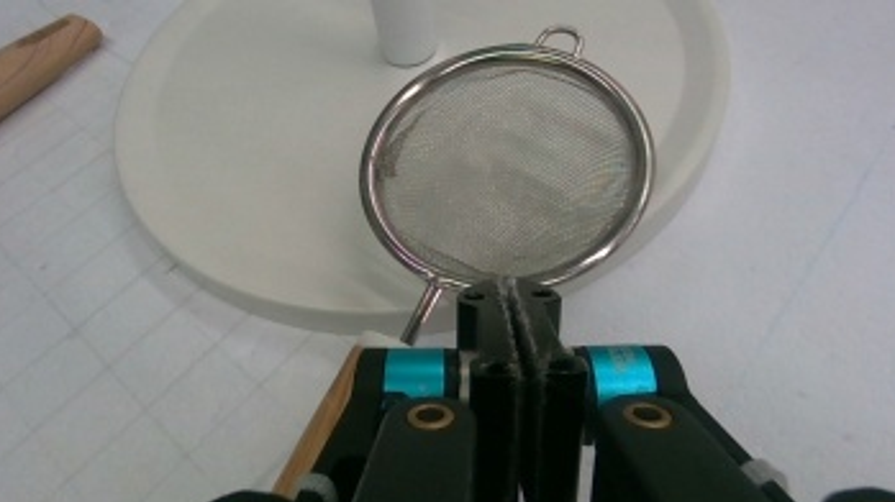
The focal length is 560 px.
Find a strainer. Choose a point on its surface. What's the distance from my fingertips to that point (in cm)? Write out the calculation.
Where the fingertips would meet: at (490, 338), depth ≈ 11.2 cm
Strainer: at (509, 165), depth ≈ 14.5 cm
Forward = object depth - fingertip depth = 14.5 - 11.2 = 3.3 cm
Right of the fingertips ≈ 0.7 cm
Down from the fingertips ≈ -4.3 cm
Total distance = √(forward² + right² + down²) = √(3.3² + 0.7² + (-4.3)²) = 5.5 cm
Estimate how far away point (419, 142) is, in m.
0.144
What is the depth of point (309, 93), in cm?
18.6
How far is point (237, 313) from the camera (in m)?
0.158
